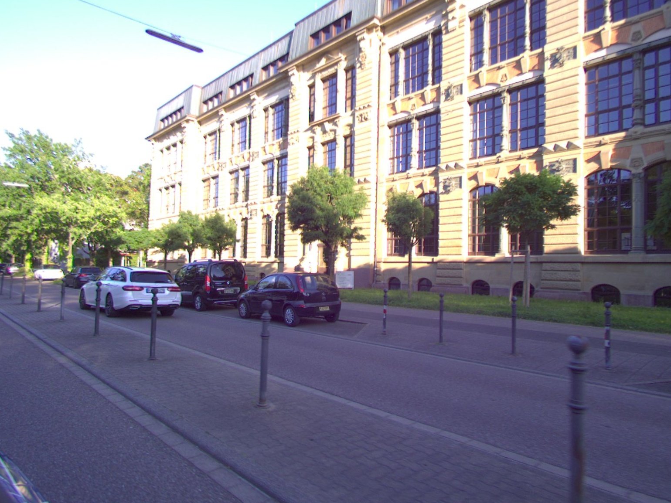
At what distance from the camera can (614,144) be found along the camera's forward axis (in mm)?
17533

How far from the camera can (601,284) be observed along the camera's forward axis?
1783 centimetres

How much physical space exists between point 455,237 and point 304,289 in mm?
13336

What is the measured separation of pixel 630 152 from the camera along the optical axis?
56.2 ft

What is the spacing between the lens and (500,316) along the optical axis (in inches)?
533

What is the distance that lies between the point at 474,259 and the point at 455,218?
239 centimetres

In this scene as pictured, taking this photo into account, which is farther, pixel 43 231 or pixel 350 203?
pixel 43 231

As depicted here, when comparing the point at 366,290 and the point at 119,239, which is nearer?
the point at 366,290

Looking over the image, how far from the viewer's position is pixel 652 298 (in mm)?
16212

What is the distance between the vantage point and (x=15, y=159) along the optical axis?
44.0m

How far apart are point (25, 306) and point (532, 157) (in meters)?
20.8

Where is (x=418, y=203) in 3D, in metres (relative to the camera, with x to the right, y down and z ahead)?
(3.34, -1.85, 17.33)

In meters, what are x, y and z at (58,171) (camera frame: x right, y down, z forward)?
(-26.46, -7.47, 42.45)

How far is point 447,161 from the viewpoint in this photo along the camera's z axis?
2330cm

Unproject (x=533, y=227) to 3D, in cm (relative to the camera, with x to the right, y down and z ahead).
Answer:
(652, -77, 1407)

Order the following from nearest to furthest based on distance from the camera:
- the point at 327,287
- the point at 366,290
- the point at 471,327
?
the point at 471,327 < the point at 327,287 < the point at 366,290

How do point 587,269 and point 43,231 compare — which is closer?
point 587,269

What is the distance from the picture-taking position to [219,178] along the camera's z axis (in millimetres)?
42226

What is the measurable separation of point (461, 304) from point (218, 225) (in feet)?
63.2

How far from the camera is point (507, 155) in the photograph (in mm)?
20783

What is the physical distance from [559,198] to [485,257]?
7.98m

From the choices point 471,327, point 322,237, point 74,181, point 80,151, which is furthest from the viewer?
point 80,151

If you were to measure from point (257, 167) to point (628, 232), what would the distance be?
27.9 m
